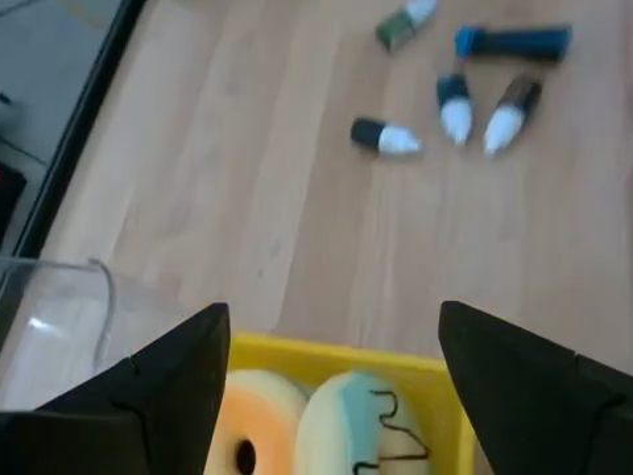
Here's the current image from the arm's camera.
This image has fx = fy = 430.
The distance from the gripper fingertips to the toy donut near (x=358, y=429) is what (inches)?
3.7
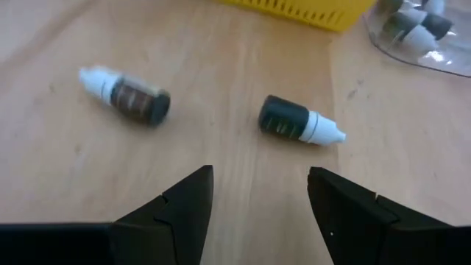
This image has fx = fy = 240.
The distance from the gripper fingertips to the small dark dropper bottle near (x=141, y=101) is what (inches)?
2.6
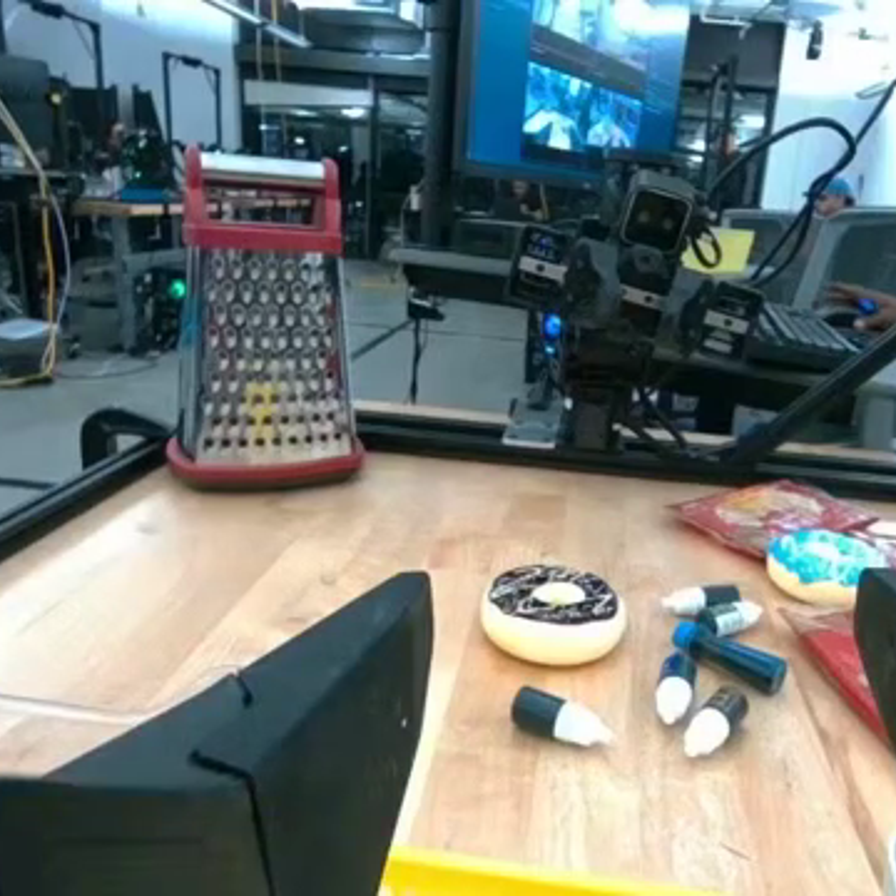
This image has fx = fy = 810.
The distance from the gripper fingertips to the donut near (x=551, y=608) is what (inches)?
13.7
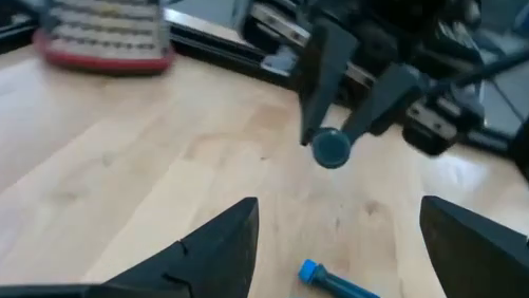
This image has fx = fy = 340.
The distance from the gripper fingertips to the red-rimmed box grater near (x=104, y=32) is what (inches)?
16.2
